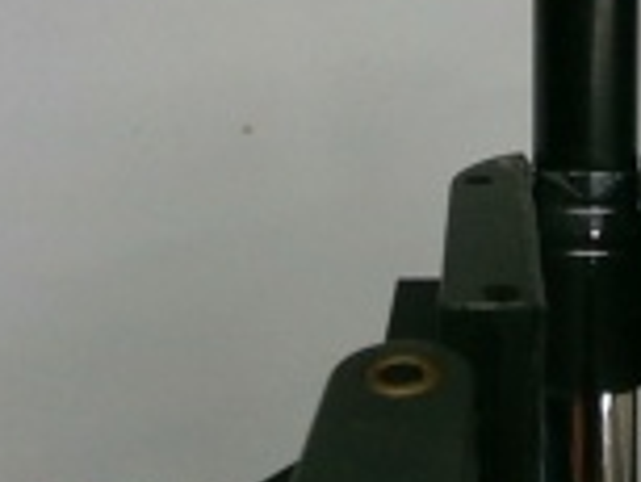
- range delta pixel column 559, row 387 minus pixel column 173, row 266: -4 in
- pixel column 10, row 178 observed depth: 8 in
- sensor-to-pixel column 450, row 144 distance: 8 in
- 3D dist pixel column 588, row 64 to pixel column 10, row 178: 6 in
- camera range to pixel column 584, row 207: 3 in
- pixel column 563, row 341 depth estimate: 3 in
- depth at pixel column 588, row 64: 3 in
